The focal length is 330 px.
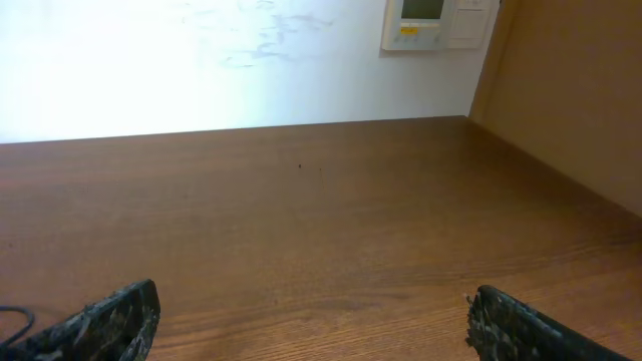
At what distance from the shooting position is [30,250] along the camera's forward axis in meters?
0.329

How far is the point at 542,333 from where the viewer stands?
0.067 m

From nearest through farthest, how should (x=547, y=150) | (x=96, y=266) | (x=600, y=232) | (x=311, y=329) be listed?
(x=311, y=329) → (x=96, y=266) → (x=600, y=232) → (x=547, y=150)

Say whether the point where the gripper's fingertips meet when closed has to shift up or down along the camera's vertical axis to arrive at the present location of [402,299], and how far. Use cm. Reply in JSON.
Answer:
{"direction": "down", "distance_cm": 7.7}

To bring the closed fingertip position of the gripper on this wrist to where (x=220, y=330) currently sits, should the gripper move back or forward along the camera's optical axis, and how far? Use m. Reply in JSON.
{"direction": "forward", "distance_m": 0.172}

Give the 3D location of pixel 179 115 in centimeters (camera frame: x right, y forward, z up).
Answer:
(-24.6, 57.4, 11.3)

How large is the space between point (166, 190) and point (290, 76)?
0.979ft

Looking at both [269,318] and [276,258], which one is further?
[276,258]

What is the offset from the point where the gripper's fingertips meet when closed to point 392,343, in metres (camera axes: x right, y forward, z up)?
(0.061, 0.170, -0.099)

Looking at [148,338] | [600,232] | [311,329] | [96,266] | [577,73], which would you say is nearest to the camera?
[148,338]

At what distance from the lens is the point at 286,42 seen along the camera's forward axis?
0.558 meters

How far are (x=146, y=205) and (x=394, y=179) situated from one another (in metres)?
0.338

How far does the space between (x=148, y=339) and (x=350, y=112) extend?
61.3 cm

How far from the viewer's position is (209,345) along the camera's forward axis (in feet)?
0.839

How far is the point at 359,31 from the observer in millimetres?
583

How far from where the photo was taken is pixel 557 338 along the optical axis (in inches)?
2.50

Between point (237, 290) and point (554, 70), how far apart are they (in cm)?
60.6

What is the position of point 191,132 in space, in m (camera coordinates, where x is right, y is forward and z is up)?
(-0.230, 0.588, 0.085)

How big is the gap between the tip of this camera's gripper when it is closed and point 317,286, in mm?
226

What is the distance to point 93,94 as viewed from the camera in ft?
1.706

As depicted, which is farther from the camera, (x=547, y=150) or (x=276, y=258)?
(x=547, y=150)

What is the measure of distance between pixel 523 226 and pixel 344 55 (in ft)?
1.325

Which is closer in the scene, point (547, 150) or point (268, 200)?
point (268, 200)

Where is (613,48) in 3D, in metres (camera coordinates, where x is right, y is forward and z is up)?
(0.418, 0.457, 0.186)

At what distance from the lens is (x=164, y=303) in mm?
286

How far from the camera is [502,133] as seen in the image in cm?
66.2

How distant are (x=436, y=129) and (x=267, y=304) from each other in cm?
51.2
